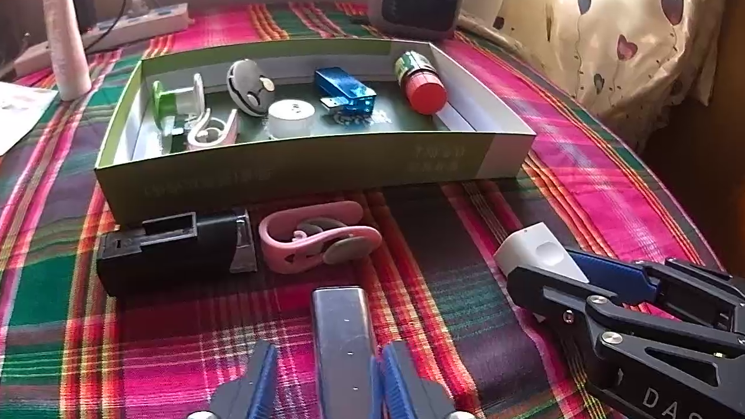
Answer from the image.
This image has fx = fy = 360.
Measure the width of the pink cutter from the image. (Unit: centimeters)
2.6 centimeters
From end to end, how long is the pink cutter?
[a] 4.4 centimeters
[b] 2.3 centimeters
a
